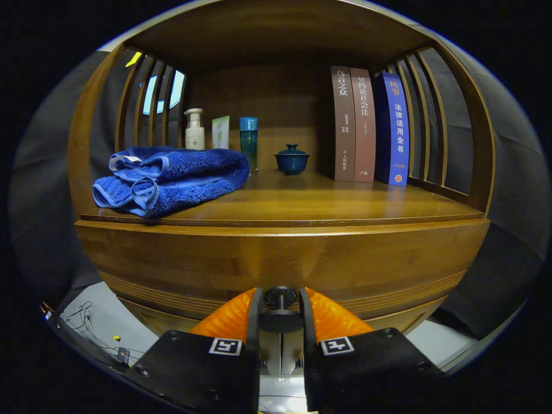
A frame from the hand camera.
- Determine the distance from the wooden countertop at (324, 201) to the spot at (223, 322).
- 15.5 centimeters
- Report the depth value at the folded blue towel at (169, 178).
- 16.7 centimeters
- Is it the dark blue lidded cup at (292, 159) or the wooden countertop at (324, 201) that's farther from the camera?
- the dark blue lidded cup
